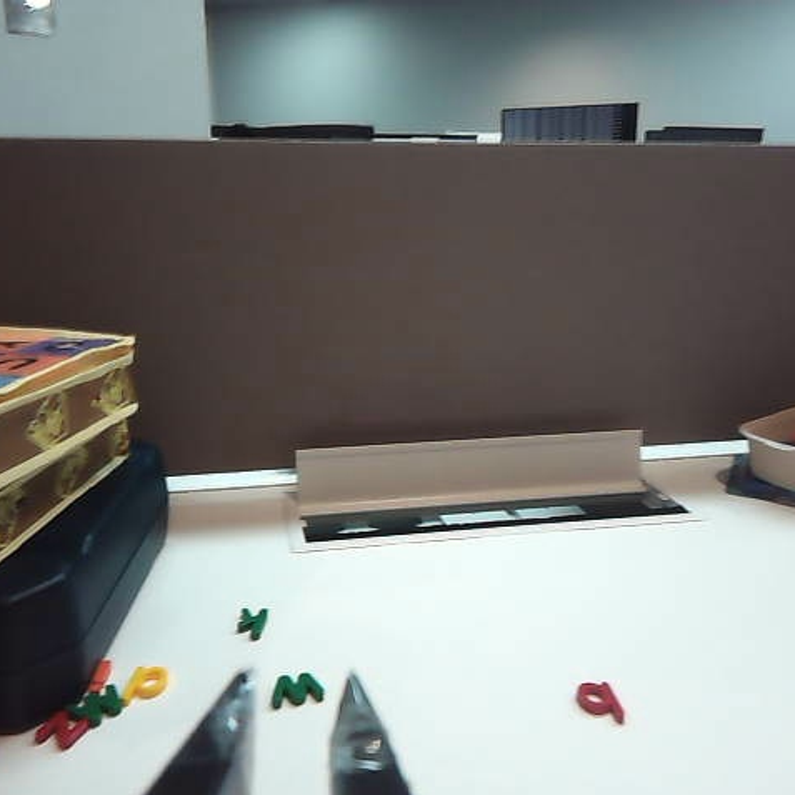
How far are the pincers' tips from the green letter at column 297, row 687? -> 40.6 cm
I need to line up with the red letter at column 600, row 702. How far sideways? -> right: 14.8 cm
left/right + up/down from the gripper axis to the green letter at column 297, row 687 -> left: 3.8 cm; down: 30.6 cm
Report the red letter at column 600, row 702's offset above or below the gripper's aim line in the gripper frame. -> down: 30.5 cm
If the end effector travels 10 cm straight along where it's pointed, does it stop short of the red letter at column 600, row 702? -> yes
